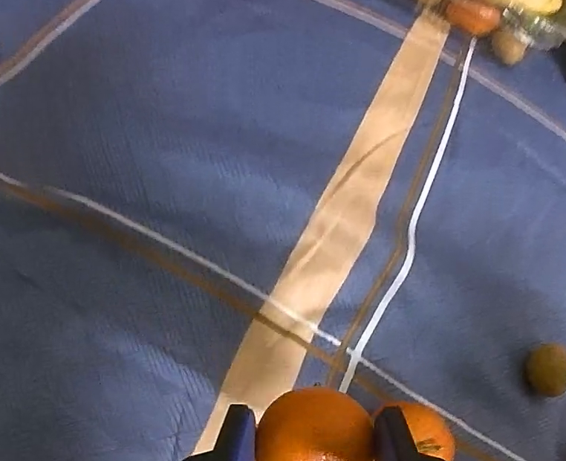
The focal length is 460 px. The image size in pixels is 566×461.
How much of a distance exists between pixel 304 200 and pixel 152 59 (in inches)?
4.73

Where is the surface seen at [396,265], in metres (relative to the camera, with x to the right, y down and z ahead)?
(0.052, 0.016, 0.204)

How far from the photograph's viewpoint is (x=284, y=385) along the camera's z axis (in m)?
0.172

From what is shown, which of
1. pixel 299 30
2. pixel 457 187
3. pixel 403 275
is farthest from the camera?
pixel 299 30

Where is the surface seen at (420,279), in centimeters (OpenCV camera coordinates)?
(6.3, 2.2, 20.3)

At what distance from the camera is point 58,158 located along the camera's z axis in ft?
0.648

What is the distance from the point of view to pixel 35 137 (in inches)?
7.91

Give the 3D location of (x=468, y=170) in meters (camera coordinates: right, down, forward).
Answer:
(0.103, -0.036, 0.240)

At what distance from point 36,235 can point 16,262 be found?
1.5 centimetres

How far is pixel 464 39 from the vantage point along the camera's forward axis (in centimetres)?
30.6

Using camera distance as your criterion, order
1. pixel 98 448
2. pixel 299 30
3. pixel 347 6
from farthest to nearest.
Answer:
pixel 347 6 → pixel 299 30 → pixel 98 448

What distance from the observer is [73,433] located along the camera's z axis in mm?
148

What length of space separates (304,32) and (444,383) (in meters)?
0.217

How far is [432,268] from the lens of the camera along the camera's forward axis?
0.207 meters

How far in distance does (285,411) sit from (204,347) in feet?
0.223

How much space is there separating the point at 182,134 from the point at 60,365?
0.390 ft

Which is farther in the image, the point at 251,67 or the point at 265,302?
the point at 251,67

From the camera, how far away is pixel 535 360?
0.187 metres

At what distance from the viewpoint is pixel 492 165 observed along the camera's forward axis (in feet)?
0.810

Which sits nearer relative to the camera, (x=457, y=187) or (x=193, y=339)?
(x=193, y=339)

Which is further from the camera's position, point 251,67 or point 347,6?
point 347,6

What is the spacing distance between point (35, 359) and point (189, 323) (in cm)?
6.6

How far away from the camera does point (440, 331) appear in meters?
0.194
